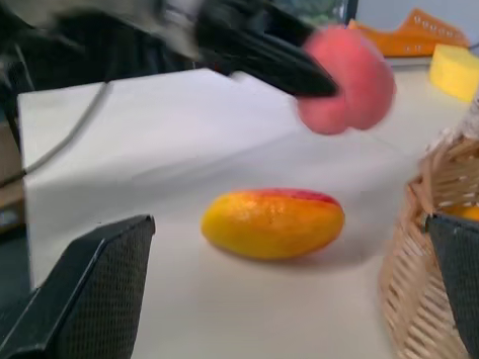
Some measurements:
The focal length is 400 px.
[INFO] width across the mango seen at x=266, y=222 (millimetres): 51
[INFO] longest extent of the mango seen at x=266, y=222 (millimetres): 104
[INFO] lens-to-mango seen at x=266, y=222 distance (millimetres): 281
